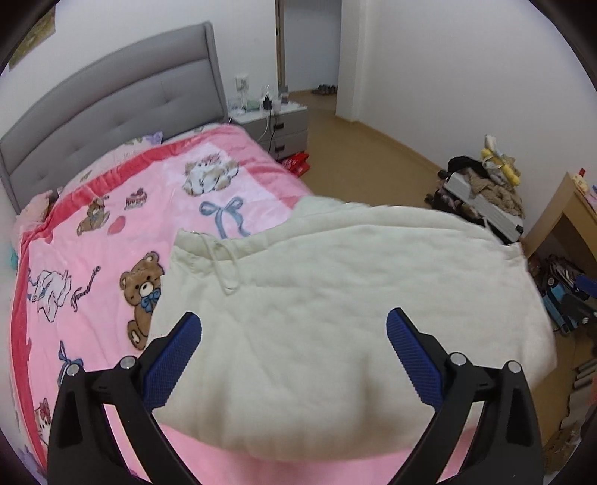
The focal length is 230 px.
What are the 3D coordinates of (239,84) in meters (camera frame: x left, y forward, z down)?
(0.381, 1.246, -1.145)

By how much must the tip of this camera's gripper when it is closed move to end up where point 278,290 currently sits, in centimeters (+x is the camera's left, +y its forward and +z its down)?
(1.4, 7.5, 0.1)

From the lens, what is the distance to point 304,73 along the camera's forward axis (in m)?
2.677

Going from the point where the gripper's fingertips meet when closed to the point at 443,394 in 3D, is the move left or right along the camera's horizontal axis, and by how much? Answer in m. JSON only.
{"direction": "right", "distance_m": 0.049}

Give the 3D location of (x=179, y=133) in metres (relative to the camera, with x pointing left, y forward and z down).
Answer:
(0.643, 1.040, -0.654)

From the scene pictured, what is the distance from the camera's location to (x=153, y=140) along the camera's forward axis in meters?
0.906

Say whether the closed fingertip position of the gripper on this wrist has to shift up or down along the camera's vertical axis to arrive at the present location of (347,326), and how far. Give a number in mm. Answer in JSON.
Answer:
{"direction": "down", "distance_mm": 24}

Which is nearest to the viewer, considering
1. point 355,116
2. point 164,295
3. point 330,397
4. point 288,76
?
point 330,397

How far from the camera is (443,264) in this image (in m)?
0.183

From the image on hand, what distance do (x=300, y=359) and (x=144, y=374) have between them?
0.425 ft

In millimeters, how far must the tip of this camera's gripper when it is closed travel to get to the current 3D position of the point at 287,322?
62

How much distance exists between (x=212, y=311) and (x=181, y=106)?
1268mm

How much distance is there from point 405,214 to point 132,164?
103.3 cm

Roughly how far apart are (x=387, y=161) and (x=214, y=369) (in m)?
1.888

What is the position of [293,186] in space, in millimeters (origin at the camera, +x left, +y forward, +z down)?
(4, 702, -203)

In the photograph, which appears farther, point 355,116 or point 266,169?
point 355,116

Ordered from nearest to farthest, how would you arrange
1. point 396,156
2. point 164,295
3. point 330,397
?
point 330,397 → point 164,295 → point 396,156

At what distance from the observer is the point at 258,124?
3.863ft

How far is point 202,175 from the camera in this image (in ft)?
2.335

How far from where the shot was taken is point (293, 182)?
72.2 cm

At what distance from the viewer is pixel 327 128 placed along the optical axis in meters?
2.016

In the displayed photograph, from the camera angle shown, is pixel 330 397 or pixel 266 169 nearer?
pixel 330 397

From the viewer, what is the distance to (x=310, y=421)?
142 millimetres

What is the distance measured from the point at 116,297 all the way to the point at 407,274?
59.1 cm

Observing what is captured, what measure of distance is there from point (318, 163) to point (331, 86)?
233.5 centimetres

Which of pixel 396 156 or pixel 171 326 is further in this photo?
pixel 396 156

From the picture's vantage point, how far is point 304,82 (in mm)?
2809
